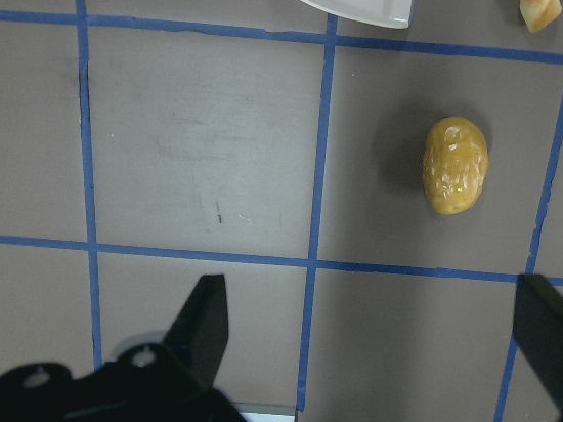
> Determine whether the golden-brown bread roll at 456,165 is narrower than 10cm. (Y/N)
Y.
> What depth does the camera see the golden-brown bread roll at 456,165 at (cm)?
43.3
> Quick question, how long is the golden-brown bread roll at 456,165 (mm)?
92
